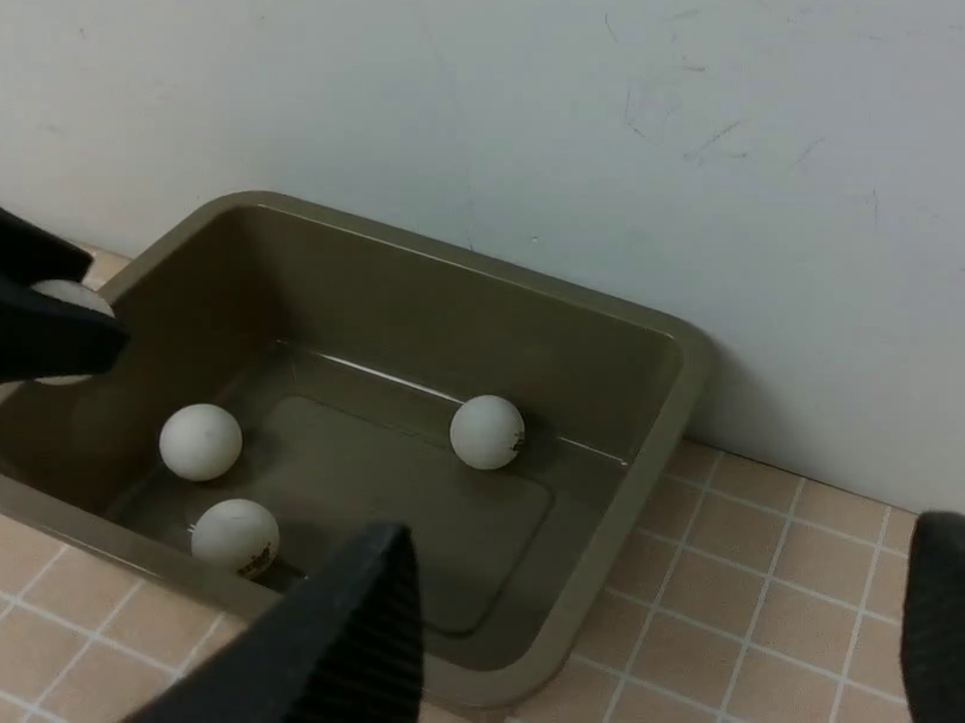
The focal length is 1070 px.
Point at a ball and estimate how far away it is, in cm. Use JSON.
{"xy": [490, 420], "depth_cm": 56.7}
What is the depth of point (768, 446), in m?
0.598
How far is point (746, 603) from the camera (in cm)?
53.7
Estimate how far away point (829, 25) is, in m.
0.425
